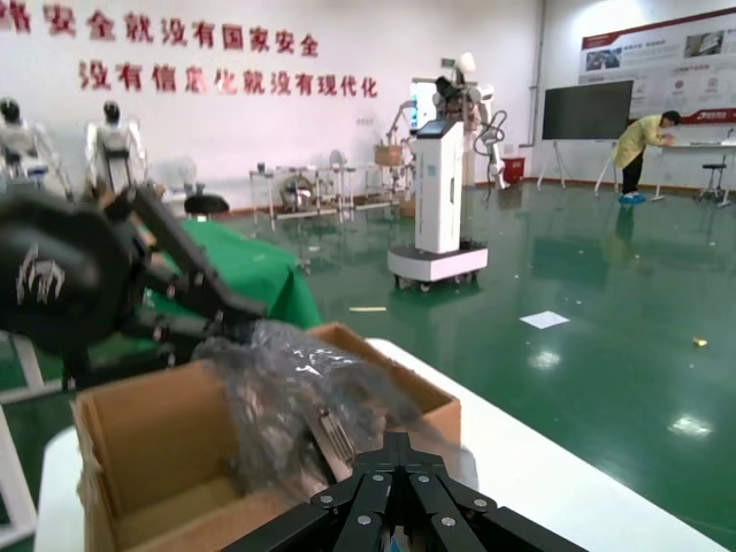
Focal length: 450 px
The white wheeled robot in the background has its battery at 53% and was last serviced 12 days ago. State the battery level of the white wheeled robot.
53%
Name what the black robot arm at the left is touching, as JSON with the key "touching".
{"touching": "clear plastic packaging"}
Let me check the distance from the point at (671, 204) to the spot near (289, 392). In feet, please.
22
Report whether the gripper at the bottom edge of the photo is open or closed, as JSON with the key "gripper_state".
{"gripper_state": "closed"}
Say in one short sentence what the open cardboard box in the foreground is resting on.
The open cardboard box is on a white table.
